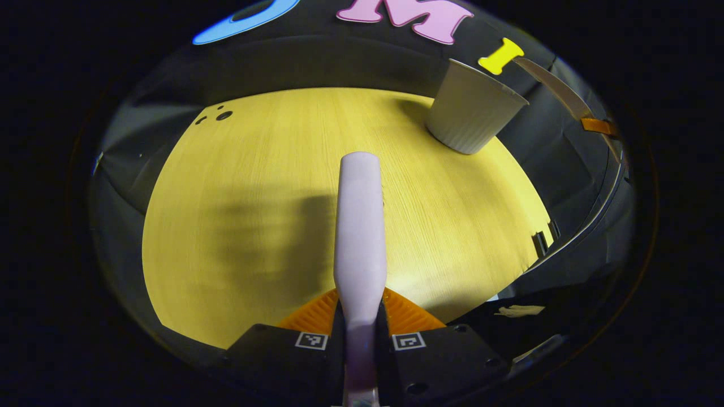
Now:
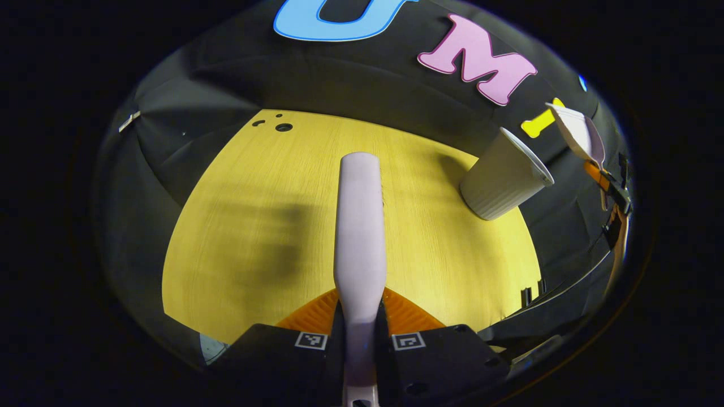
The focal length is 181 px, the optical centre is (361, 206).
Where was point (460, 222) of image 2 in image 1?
[434, 162]
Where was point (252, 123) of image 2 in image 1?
[195, 122]
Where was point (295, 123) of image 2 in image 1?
[235, 108]
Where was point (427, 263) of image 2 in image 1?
[400, 214]
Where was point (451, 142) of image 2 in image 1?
[403, 88]
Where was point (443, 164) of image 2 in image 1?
[402, 108]
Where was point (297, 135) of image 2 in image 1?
[238, 120]
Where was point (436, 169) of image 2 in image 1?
[396, 114]
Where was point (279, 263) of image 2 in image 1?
[222, 245]
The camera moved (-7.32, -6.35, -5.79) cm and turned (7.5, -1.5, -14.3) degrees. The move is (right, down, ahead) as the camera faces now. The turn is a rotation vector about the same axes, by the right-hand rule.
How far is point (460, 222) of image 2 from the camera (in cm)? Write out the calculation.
In image 1: (434, 162)
Lens distortion: too large to triangulate
Estimated depth ≈ 41.7 cm
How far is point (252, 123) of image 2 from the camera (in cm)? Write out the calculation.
In image 1: (195, 122)
Lens distortion: too large to triangulate
Estimated depth ≈ 42.6 cm
